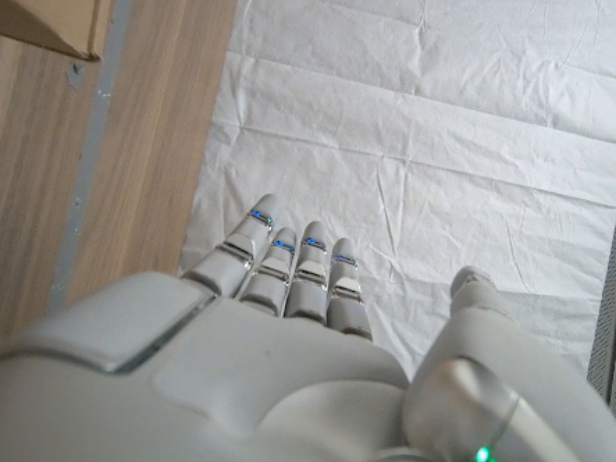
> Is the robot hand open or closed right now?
Open
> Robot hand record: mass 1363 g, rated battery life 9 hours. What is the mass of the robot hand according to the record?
1363 g
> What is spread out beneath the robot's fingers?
A wrinkled white cloth or sheet
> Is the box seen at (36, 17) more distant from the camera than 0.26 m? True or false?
false
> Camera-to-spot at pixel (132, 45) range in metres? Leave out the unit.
0.304
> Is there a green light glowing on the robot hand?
Yes, there is
